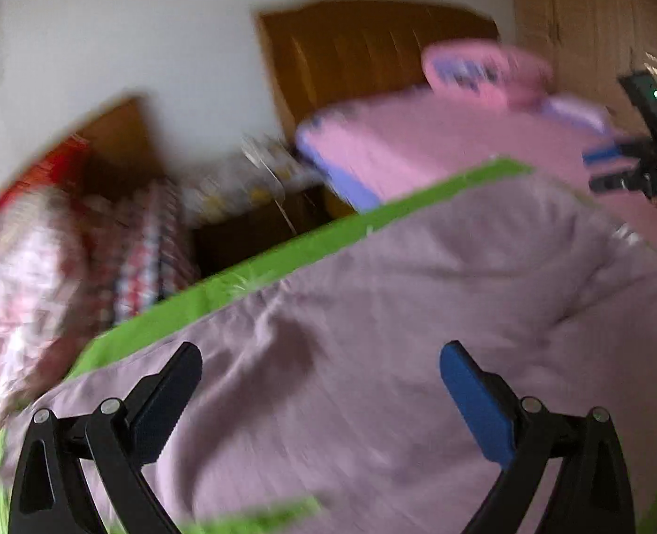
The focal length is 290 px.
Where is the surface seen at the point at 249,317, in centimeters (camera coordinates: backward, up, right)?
(-27.6, -5.0, -7.8)

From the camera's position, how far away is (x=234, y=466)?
170 millimetres

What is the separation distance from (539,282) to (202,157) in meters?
1.383

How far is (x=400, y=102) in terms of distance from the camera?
110.0 cm

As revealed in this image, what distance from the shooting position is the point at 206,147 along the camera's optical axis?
47.20 inches

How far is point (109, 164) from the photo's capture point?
3.147ft

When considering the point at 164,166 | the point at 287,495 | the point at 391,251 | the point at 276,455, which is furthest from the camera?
the point at 164,166

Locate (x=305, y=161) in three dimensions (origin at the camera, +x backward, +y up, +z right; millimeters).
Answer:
(-1116, 425, -94)

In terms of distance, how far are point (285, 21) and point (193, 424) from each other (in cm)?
140.2

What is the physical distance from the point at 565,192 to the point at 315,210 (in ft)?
3.228

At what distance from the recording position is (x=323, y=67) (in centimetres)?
107.5

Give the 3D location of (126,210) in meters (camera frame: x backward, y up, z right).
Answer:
(-1.001, 0.241, -0.862)

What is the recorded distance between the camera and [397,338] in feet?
0.771

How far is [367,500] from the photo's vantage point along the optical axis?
0.156 m

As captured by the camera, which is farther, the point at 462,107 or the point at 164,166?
the point at 164,166

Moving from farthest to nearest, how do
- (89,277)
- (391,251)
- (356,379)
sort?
(89,277), (391,251), (356,379)

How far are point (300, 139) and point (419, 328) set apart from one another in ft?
3.761

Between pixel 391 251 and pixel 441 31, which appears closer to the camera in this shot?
pixel 391 251

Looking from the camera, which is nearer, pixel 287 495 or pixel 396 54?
pixel 287 495

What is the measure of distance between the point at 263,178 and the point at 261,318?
84.8cm

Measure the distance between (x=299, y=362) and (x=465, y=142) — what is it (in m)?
0.793

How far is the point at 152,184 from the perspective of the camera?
1.132 metres

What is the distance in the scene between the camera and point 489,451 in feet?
0.203
